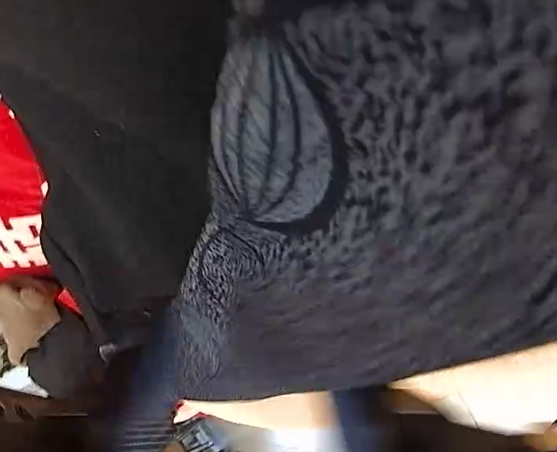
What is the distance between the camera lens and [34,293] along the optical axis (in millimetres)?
1310

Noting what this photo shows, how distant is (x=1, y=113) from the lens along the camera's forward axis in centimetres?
61.5

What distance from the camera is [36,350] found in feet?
4.387

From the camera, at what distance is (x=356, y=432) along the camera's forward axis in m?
0.085

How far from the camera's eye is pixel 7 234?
1083mm

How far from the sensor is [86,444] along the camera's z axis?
7.4 centimetres
